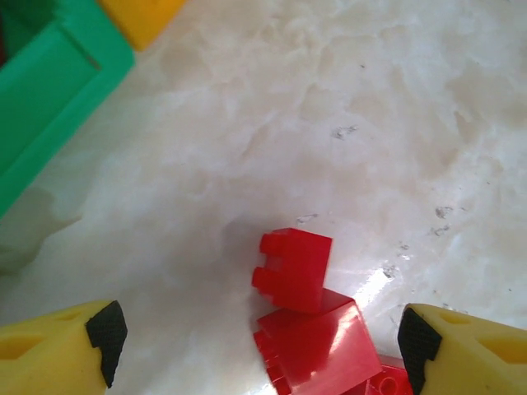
Looking at this frame, should the TCP go left to align with the red lego at (x=291, y=276)?
Options: Yes | No
Answer: No
Looking at this frame, should the TCP go left to align with the green bin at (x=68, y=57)?
Options: Yes | No
Answer: Yes
Estimate how far from the lens the red lego at (x=291, y=276) is.
Options: 13.1 centimeters | 6.1 centimeters | 2.9 centimeters
Answer: 13.1 centimeters
What vertical jog, in the gripper frame, puts the fingertips in line with the green bin?
Options: 6.8 centimeters up | 6.8 centimeters down
Answer: 6.8 centimeters up
fingertips to the green bin, forward component along the approach axis only?
Options: 5.1 centimeters | 13.4 centimeters | 8.3 centimeters | 3.2 centimeters
Answer: 5.1 centimeters
